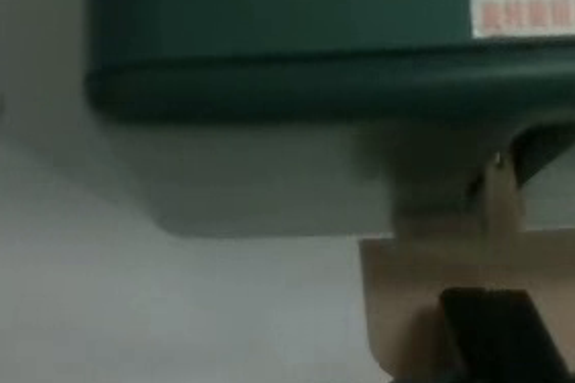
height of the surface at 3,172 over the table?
about 0 millimeters
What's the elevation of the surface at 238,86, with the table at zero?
about 158 millimeters
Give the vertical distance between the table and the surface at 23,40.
about 0 millimeters
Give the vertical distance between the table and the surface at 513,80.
about 158 millimeters
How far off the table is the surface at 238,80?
about 158 millimeters
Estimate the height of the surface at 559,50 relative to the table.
about 160 millimeters
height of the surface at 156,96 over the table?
about 157 millimeters
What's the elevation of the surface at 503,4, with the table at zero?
about 161 millimeters
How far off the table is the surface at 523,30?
about 161 millimeters
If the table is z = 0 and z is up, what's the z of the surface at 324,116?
about 155 millimeters
